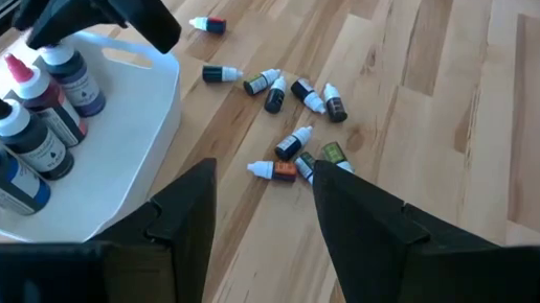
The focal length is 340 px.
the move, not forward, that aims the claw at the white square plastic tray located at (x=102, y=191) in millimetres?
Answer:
left: 147, down: 127
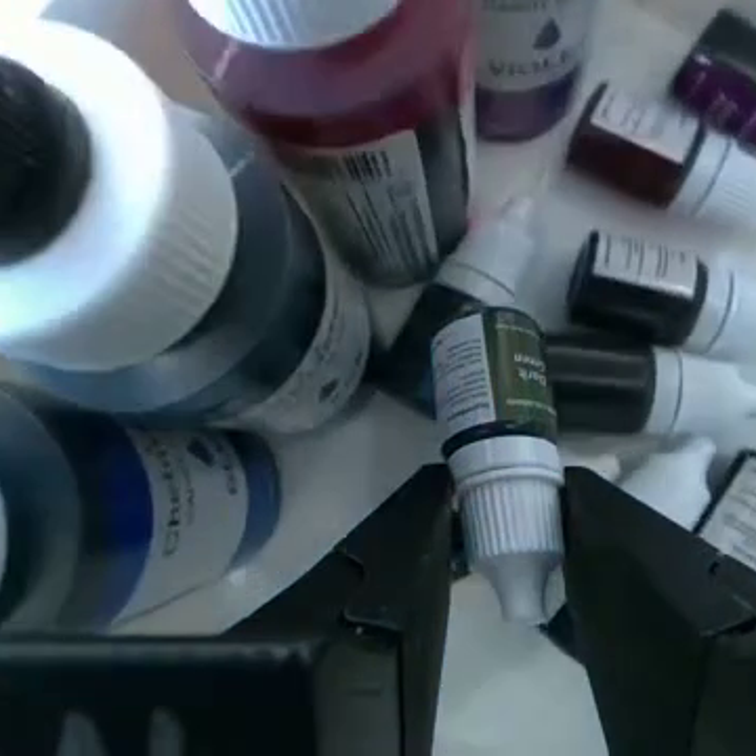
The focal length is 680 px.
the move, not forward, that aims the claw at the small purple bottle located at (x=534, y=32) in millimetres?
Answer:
right: 3, up: 72
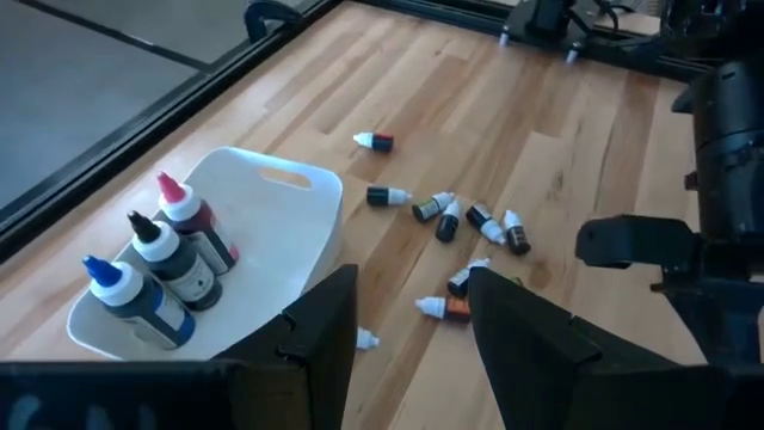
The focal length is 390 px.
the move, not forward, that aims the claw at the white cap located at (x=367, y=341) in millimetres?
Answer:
left: 26, down: 154
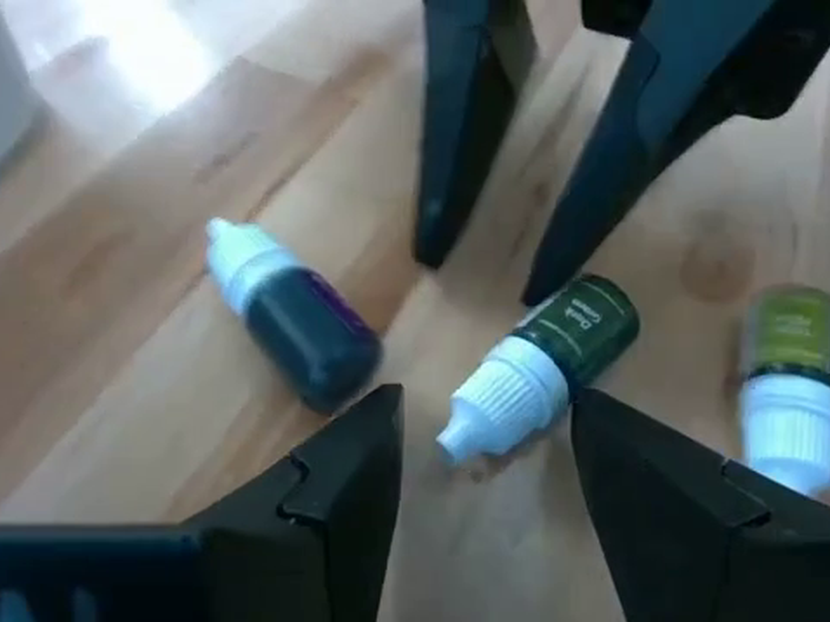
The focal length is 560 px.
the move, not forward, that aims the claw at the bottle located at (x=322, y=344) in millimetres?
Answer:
left: 34, up: 14
